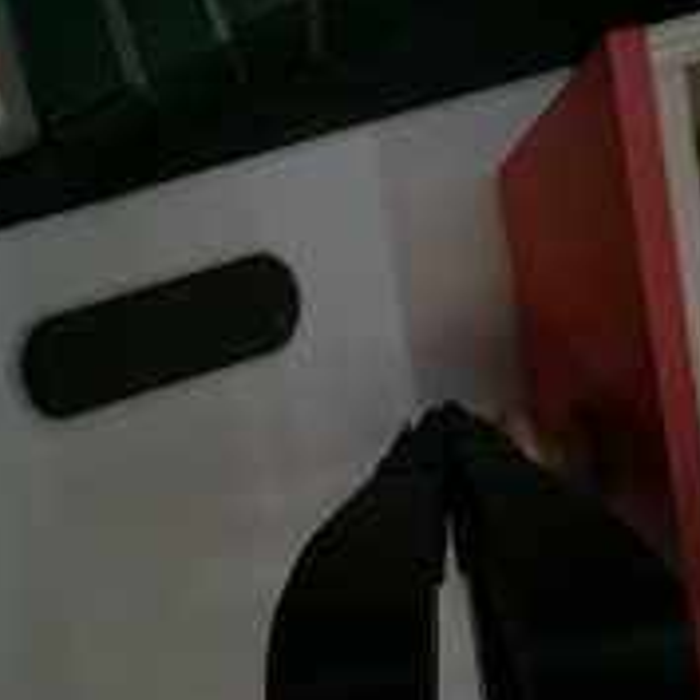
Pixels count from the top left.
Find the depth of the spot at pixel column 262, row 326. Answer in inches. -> 7.8 inches.
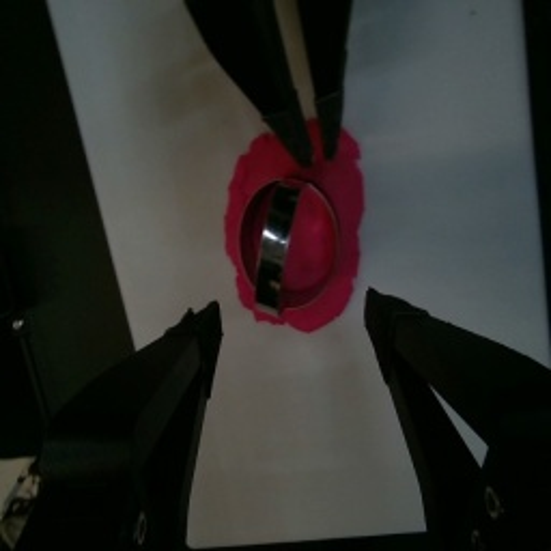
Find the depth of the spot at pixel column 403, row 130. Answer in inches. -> 7.7 inches.
